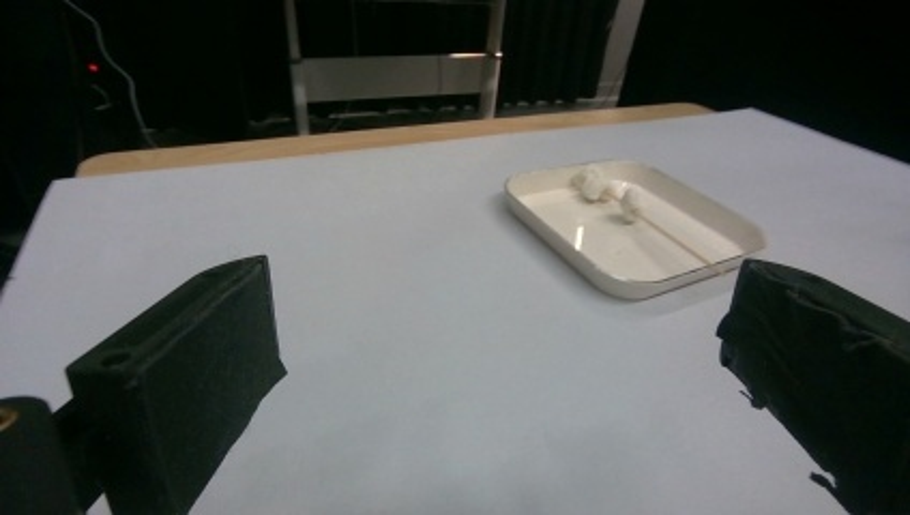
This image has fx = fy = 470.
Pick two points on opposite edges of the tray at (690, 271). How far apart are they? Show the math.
Real span ≈ 15.7 cm
Edge pixels: (526, 172), (713, 276)
Span in pixels = √((713 - 526)² + (276 - 172)²) = 214 px
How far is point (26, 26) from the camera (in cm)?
101.5
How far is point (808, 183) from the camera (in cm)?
45.2
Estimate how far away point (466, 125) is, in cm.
56.4
